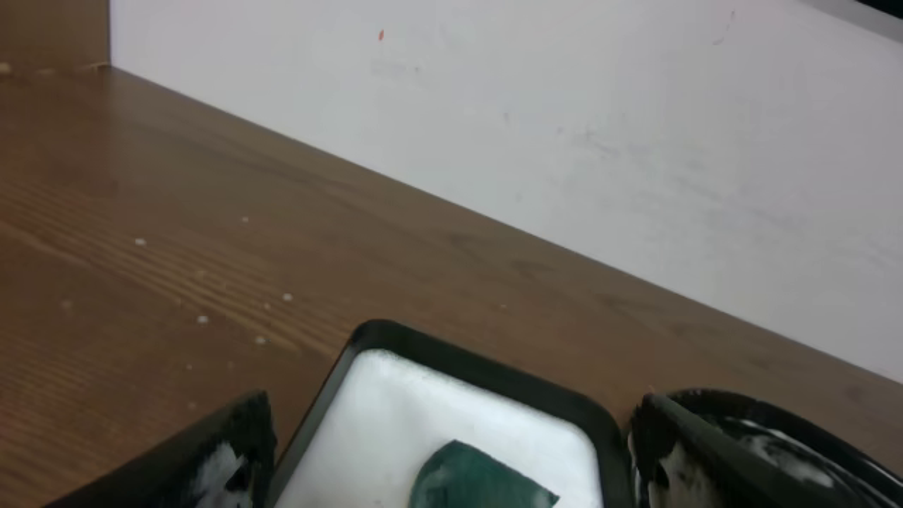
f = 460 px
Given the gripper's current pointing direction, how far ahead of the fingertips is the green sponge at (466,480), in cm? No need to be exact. 9
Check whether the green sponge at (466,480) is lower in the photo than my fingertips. yes
